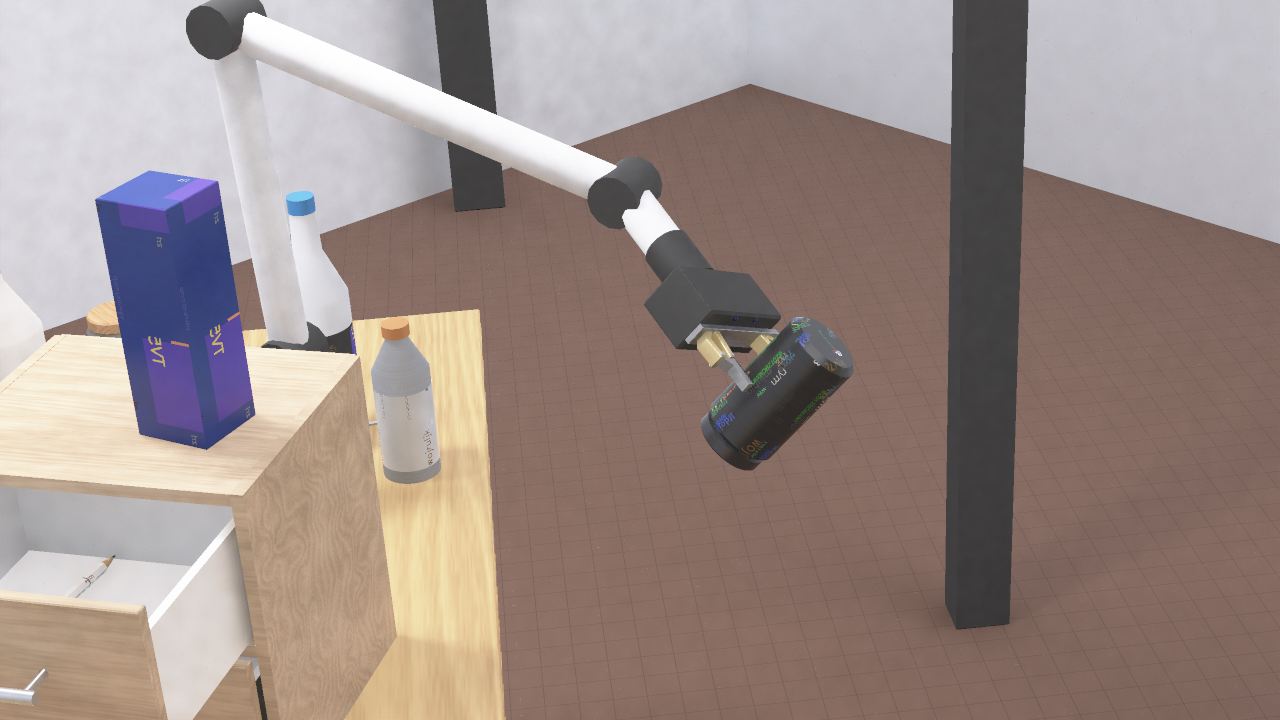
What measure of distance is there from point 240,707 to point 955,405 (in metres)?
1.80

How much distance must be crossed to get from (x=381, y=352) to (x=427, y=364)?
52 millimetres

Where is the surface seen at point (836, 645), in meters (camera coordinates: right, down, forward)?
(0.331, 0.481, 3.398)

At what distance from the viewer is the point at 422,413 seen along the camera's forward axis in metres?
2.17

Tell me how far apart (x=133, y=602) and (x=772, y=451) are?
22.80 inches

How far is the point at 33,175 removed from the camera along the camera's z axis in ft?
15.01

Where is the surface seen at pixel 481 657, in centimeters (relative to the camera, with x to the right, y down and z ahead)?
(-14.9, 27.9, 189.5)

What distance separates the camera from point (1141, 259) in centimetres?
472.6

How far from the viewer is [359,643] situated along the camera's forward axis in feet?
6.05

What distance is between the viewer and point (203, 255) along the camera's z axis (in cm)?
161.3

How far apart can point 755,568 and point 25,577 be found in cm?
201.1

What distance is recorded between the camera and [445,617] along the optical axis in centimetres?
195.9

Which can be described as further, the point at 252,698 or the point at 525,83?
the point at 525,83

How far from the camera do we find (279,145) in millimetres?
4985

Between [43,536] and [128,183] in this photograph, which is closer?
[128,183]

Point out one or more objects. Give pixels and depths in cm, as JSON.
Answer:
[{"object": "jar", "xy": [777, 393], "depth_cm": 180.1}]

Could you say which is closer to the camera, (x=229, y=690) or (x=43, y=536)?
(x=229, y=690)

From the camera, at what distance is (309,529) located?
5.635 feet
